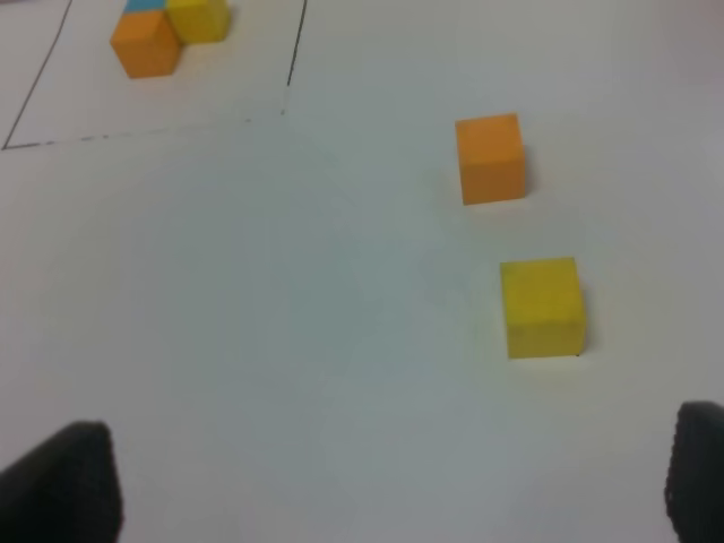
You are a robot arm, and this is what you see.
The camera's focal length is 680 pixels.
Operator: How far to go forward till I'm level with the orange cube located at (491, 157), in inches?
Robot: 12.8 inches
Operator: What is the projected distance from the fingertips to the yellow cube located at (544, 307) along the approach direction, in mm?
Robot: 227 millimetres
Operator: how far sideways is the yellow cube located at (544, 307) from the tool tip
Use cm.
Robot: 9.4 centimetres to the right
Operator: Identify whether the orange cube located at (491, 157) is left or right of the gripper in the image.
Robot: Right
